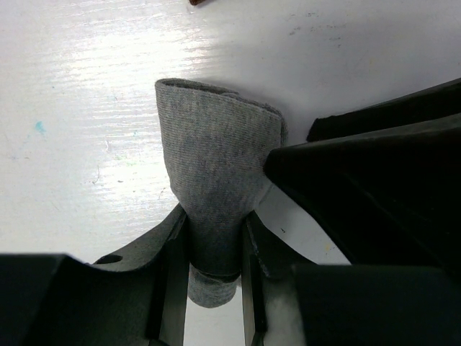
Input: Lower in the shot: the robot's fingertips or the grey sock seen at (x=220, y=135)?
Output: The robot's fingertips.
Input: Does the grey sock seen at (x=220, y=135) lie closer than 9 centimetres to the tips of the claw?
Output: Yes.
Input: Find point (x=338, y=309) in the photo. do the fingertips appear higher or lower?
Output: Higher.
